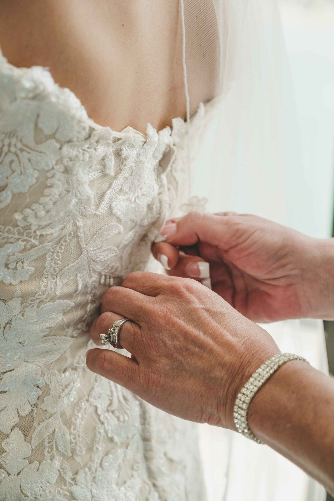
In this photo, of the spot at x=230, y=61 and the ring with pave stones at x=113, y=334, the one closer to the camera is the ring with pave stones at x=113, y=334.
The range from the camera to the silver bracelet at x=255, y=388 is 11.6 inches.
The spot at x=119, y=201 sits 12.8 inches from the camera.
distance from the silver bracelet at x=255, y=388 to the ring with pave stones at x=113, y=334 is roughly 3.9 inches
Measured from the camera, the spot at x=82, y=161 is 11.3 inches away.
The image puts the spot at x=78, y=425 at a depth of 13.6 inches.
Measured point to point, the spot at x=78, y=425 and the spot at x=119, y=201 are 6.3 inches apart.
